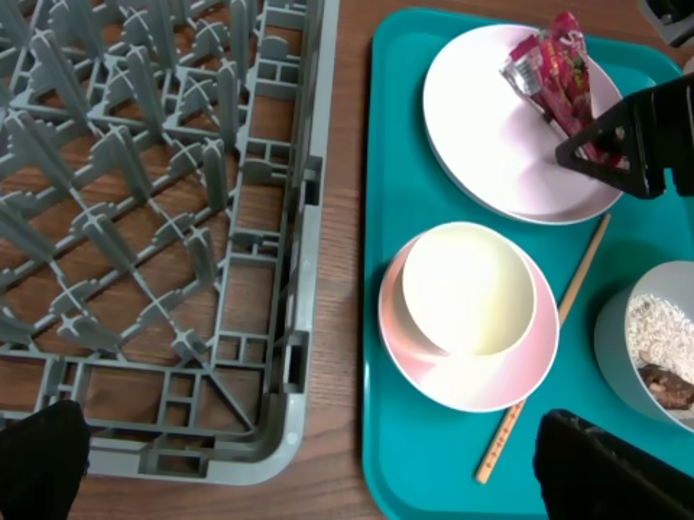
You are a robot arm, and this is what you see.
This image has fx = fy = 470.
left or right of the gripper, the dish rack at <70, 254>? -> left
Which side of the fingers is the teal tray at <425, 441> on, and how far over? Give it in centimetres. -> right: 7.6
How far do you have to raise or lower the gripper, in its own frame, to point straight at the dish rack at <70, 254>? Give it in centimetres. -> down: 6.2
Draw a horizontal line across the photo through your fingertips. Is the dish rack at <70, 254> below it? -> No.
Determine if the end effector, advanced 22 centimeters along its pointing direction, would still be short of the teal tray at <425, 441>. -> No.
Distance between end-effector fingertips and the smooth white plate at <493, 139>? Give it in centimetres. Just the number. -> 35.3
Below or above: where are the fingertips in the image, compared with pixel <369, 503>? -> Above.
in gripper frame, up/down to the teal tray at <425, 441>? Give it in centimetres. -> down: 17.5
